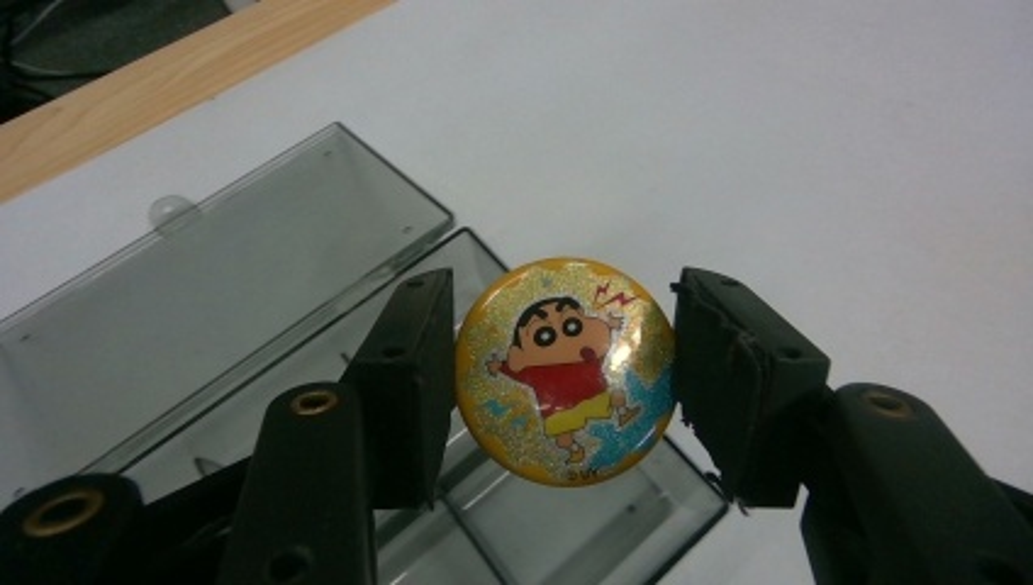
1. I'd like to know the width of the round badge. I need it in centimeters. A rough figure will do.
4
